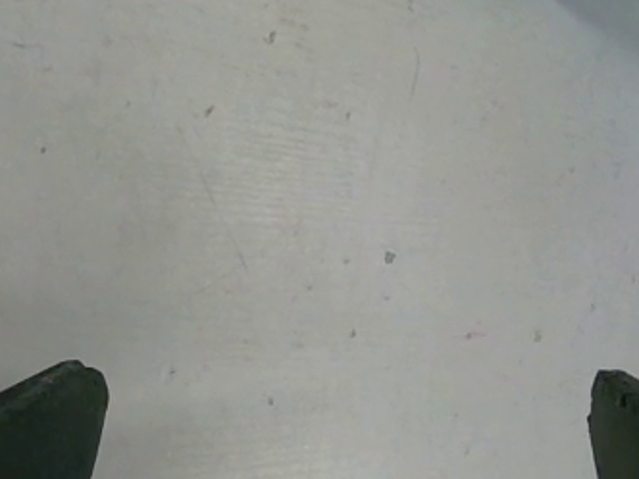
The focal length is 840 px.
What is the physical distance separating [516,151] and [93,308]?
0.19 meters

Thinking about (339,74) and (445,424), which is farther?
(445,424)

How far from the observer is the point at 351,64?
0.948ft

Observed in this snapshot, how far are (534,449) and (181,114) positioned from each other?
21.0 cm

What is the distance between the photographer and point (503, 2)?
34.1cm

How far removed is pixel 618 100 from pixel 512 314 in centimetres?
12.7

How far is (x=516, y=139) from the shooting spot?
1.134 ft

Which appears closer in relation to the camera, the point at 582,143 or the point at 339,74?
the point at 339,74

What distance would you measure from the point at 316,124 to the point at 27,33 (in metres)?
0.10

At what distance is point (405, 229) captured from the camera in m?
0.30

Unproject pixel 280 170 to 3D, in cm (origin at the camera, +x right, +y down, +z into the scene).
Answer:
(-1.2, -2.2, 26.9)

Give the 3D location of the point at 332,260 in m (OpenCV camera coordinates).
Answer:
(0.005, 0.007, 0.282)

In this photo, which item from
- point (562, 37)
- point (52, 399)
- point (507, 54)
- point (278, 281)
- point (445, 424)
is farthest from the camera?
point (562, 37)

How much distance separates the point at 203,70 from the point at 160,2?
22 millimetres

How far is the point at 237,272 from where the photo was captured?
0.848 feet

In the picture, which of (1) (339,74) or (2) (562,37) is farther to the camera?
(2) (562,37)

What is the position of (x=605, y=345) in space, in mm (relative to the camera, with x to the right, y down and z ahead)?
(136, 50, 386)

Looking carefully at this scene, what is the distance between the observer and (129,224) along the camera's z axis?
236 millimetres

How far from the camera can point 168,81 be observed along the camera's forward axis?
0.804ft

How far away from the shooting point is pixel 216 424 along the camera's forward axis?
0.25m

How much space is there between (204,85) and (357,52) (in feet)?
0.21

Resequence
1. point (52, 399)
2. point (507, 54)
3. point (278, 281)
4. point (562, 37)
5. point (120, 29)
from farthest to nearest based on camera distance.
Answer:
point (562, 37), point (507, 54), point (278, 281), point (120, 29), point (52, 399)

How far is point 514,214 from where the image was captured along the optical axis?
0.34 meters
